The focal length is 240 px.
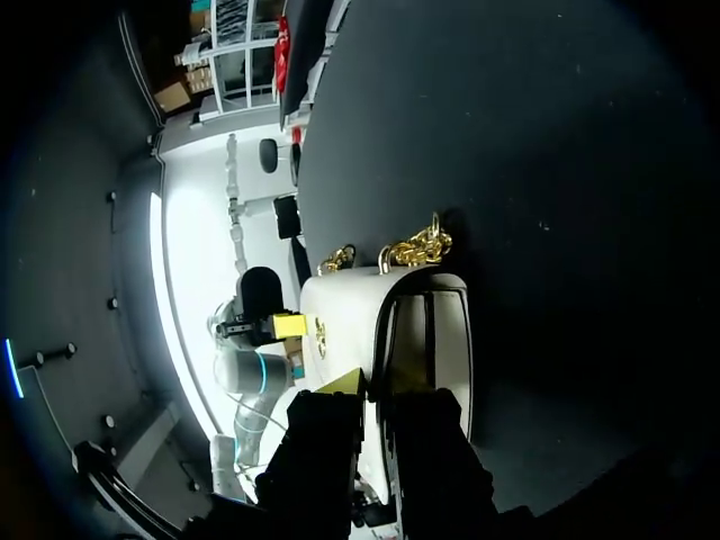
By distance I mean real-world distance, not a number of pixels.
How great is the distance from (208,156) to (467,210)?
3745 millimetres

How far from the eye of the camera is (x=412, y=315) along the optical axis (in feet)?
0.372

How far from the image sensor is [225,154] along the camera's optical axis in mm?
2540

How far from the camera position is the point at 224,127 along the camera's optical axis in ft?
7.856

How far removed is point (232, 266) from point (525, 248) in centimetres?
310.4

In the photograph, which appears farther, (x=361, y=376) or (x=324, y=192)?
(x=324, y=192)

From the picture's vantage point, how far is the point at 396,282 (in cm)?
10.3

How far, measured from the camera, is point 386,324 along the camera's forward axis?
0.337 feet

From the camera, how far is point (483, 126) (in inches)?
3.28

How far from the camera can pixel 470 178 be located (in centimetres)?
10.1

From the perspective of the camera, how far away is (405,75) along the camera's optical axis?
4.55 inches

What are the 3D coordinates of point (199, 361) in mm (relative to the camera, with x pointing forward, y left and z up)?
(2387, 2285, -1081)

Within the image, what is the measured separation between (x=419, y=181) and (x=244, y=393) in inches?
18.61

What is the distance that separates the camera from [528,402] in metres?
0.089

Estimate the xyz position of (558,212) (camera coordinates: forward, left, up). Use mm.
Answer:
(65, -67, 25)

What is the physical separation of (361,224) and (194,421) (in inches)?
136.09

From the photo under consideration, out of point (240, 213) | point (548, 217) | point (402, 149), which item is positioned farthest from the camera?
point (240, 213)

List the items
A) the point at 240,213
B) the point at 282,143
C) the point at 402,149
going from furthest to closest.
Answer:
1. the point at 282,143
2. the point at 240,213
3. the point at 402,149

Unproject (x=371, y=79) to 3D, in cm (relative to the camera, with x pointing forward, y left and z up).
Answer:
(15.2, 0.1, 17.3)

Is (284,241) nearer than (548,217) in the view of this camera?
No

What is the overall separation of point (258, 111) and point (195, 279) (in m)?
2.540

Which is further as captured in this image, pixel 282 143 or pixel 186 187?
pixel 282 143

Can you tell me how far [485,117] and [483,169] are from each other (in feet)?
0.084
